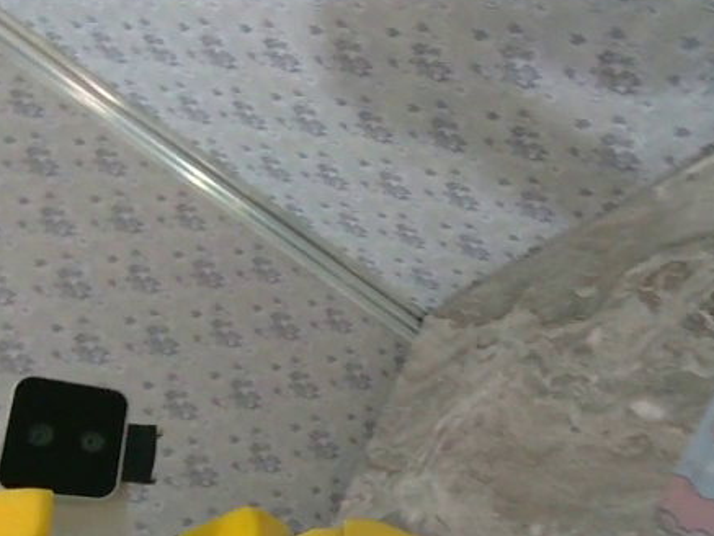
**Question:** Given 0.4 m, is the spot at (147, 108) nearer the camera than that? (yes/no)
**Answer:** no

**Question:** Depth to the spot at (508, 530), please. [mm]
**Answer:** 469 mm, roughly.

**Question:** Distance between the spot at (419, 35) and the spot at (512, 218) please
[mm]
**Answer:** My estimate is 241 mm.

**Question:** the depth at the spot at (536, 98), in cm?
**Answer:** 63.1 cm, roughly.

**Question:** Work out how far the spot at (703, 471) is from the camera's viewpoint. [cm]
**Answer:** I'd say 26.6 cm.

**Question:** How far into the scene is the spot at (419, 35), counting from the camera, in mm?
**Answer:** The camera is 634 mm from the spot at (419, 35).

